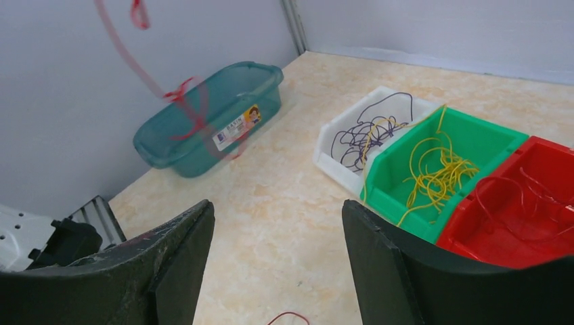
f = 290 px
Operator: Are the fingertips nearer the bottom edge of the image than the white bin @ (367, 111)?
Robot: Yes.
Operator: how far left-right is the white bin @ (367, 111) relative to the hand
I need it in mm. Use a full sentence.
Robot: For the fingers to line up with the white bin @ (367, 111), the hand should shift 140 mm right.
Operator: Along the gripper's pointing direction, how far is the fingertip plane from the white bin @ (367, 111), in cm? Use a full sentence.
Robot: In the gripper's forward direction, the gap from the tips to the white bin @ (367, 111) measures 30.3 cm.
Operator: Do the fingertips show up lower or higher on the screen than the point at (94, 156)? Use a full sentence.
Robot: In the frame, the fingertips appear lower than the point at (94, 156).
